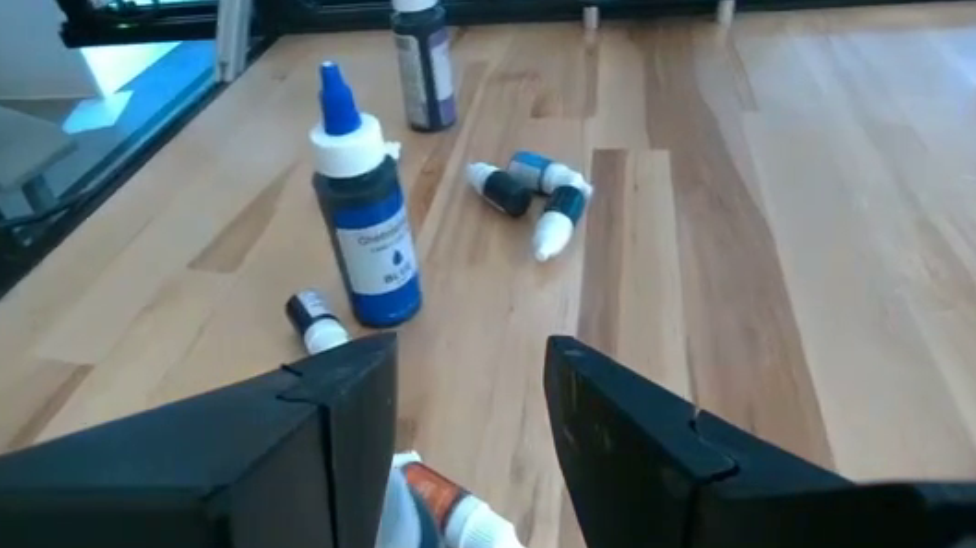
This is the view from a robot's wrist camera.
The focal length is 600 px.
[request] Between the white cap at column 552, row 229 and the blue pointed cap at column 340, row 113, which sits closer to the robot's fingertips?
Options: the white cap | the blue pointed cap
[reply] the blue pointed cap
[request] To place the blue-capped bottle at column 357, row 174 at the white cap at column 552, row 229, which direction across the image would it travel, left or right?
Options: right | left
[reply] right
